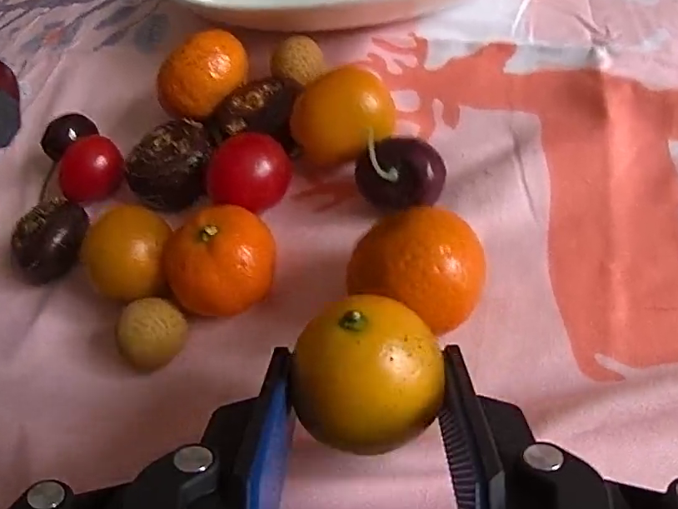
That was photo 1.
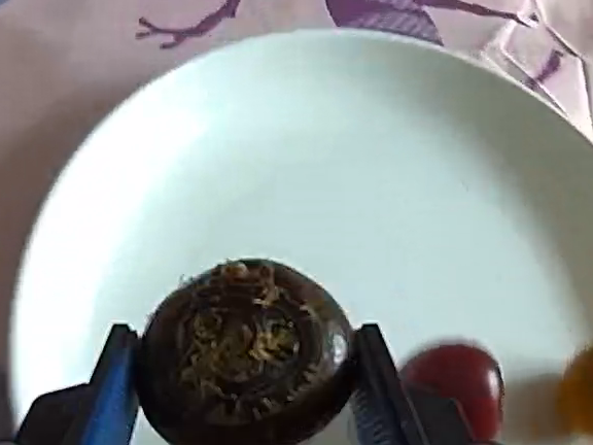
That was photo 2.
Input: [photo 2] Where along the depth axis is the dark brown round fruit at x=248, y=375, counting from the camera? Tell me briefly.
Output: Close to 0.109 m.
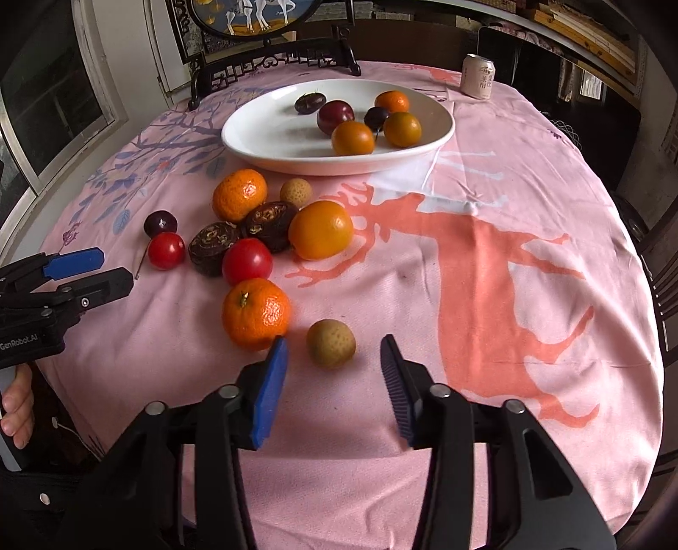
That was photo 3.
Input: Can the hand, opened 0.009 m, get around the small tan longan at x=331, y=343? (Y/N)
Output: N
